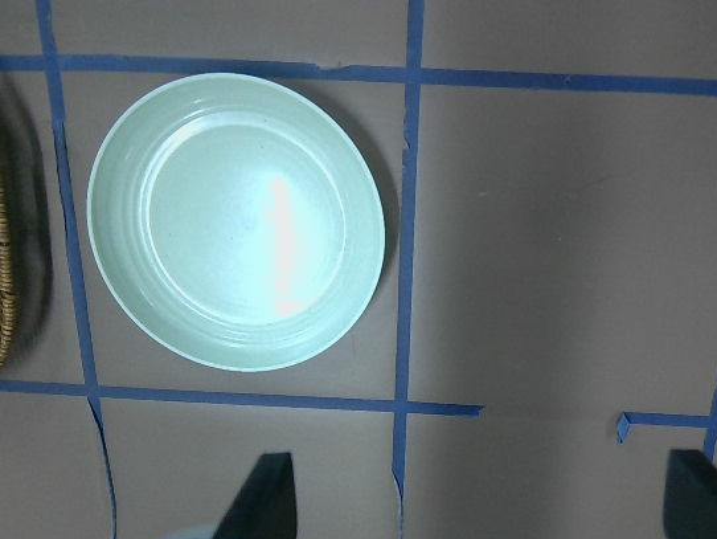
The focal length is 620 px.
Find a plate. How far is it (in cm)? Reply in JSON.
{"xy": [236, 224], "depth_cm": 42.3}
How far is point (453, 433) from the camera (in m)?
0.48
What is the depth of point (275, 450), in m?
0.49
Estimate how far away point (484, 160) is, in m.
0.41
